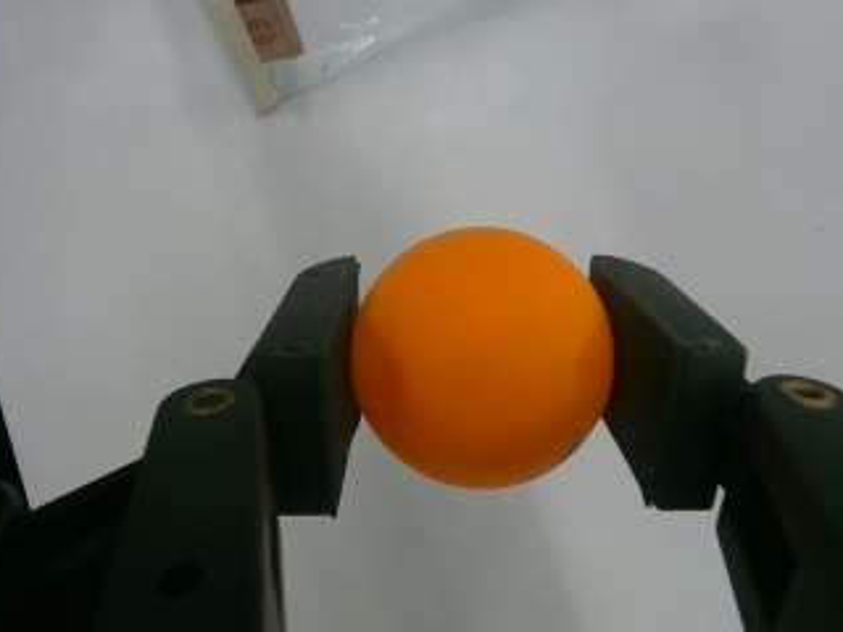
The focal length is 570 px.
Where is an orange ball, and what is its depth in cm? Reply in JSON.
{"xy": [483, 335], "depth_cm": 8.7}
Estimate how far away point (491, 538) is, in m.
0.23
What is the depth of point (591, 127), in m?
0.23
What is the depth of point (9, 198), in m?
0.26
